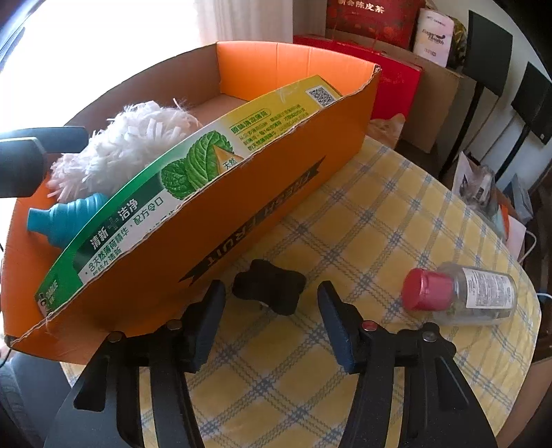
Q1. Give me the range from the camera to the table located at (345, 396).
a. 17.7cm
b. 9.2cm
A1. b. 9.2cm

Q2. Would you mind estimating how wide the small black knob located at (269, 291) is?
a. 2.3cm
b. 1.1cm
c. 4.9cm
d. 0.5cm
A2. a. 2.3cm

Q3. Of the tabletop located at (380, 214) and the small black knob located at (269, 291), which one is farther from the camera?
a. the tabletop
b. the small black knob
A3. a. the tabletop

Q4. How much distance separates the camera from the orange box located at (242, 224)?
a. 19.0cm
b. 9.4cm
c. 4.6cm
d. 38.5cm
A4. b. 9.4cm

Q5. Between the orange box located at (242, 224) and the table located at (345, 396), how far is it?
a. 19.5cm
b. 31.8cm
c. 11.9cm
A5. c. 11.9cm

